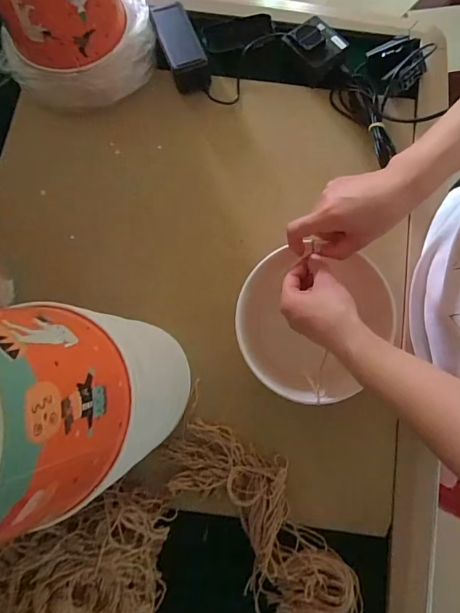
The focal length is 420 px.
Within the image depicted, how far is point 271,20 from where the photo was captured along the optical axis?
23.51 inches

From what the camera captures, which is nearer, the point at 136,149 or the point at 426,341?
the point at 426,341

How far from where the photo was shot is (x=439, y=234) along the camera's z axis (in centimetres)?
46.1

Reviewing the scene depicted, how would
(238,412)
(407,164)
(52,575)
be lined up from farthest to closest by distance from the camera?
(238,412)
(52,575)
(407,164)

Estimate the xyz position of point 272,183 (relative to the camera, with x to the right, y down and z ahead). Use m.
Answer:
(0.067, -0.193, 0.621)

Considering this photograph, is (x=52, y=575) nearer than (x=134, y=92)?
Yes

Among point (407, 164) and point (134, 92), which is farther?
point (134, 92)

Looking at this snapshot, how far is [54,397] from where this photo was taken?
0.866 ft

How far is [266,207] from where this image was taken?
0.62 metres

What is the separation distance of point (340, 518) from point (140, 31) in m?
0.70

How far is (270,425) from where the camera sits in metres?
0.58

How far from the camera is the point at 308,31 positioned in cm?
54.8

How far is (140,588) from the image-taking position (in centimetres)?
52.3

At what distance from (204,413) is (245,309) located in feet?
0.59

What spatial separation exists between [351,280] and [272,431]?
0.25 m

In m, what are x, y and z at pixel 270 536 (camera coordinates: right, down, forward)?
(0.051, 0.256, 0.520)

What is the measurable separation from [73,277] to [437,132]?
1.583ft

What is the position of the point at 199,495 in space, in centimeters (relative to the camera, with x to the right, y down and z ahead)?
(-3.1, 21.5, 54.0)

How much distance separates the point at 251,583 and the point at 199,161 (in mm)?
551

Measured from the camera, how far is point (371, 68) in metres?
0.56

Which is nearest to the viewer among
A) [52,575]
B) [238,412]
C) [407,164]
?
[407,164]

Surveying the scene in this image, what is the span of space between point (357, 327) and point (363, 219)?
0.10m

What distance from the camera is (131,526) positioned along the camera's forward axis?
0.51 meters
